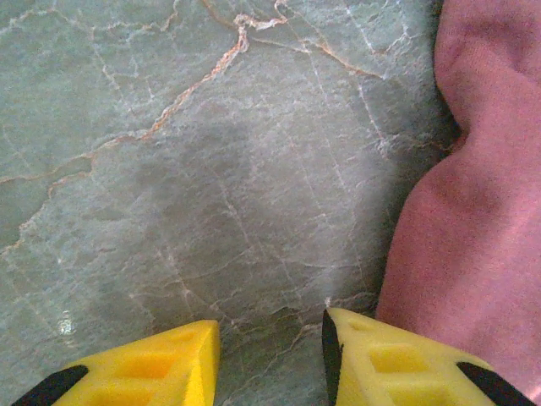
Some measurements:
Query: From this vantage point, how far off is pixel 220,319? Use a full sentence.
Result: Measured from the camera, pixel 220,319 is 9.7 cm away.
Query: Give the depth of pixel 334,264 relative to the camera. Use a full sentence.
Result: From the viewpoint of this photo, pixel 334,264 is 10.3 cm away.
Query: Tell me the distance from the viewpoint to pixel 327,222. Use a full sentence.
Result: The camera sees pixel 327,222 at a depth of 10.1 cm.
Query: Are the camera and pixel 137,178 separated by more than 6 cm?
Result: Yes
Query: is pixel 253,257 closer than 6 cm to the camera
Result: No
